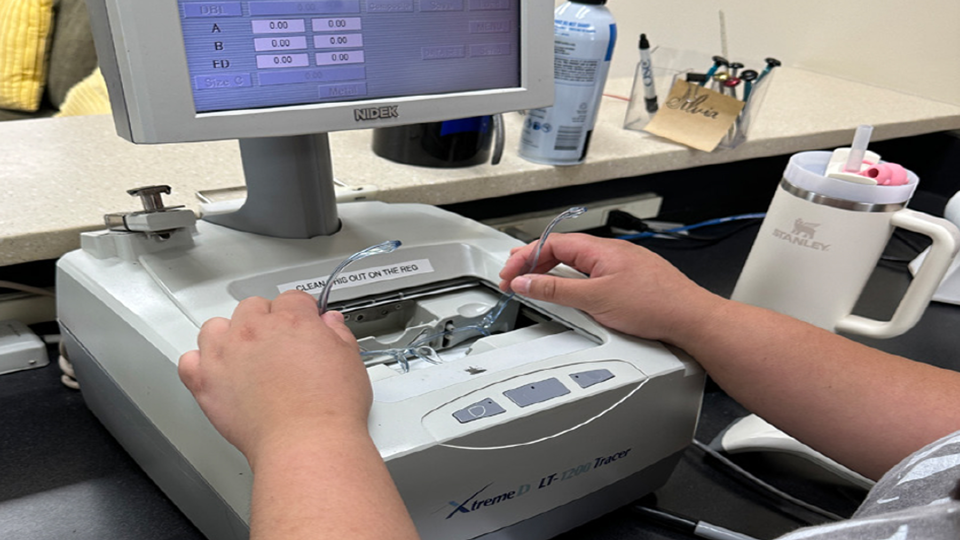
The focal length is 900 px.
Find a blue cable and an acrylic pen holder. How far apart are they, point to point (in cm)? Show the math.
Blue cable: at (692, 226), depth ≈ 90.7 cm
Acrylic pen holder: at (692, 72), depth ≈ 83.4 cm
Gap in the image plane ≈ 14.0 cm
Depth gap = 90.7 − 83.4 = 7.3 cm
Straight-line distance = √(gap in the image plane² + depth gap²) = √(14.0² + 7.3²) = 15.8 cm
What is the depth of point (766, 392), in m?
0.51
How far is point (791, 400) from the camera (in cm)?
50.7
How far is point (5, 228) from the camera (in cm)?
59.0
